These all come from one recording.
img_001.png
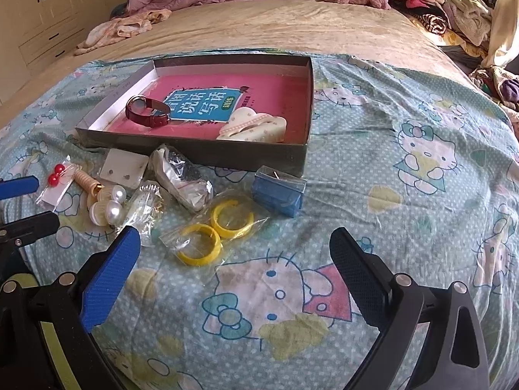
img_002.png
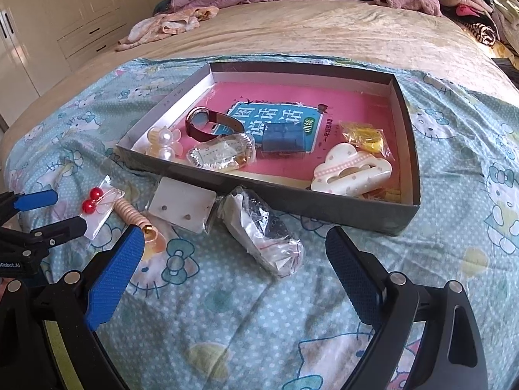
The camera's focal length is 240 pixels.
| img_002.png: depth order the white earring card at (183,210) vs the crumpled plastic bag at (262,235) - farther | white earring card |
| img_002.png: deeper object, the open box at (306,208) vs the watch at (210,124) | watch |
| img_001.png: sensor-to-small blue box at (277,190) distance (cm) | 18.7 |
